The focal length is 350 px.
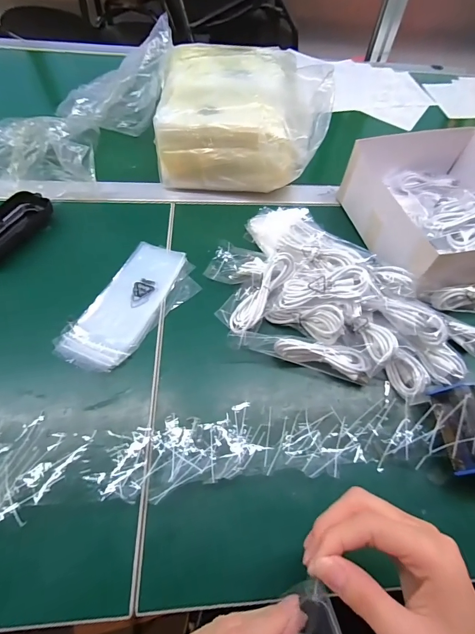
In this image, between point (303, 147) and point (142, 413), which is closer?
point (142, 413)

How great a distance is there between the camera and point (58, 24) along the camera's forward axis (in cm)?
121.9

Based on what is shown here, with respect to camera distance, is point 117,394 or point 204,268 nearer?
point 117,394

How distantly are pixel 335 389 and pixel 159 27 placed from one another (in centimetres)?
57.9

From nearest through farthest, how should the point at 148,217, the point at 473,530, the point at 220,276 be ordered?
the point at 473,530 → the point at 220,276 → the point at 148,217

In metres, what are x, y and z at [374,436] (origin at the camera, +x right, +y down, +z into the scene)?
(0.134, 0.116, 0.340)

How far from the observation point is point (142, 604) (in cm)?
28.9

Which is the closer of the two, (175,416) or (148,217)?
(175,416)

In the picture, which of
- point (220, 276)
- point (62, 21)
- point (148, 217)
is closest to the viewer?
point (220, 276)

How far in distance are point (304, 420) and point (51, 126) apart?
1.613 ft

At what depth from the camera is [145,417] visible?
0.353 metres

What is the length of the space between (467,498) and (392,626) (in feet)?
0.604

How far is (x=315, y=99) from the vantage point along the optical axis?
430 mm

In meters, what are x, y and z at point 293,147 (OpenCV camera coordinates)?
(0.073, -0.220, 0.434)

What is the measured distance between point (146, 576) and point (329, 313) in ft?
0.907

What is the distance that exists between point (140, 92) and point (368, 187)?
353 mm

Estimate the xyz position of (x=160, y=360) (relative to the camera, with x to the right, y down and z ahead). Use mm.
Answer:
(-82, 46, 384)

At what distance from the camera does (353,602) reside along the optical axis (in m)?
0.204

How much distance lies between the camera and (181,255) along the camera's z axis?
17.53 inches

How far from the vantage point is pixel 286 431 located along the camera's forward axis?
0.344 meters

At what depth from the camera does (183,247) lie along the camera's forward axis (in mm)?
465

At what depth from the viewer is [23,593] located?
0.282 metres

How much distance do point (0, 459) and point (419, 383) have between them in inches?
15.63
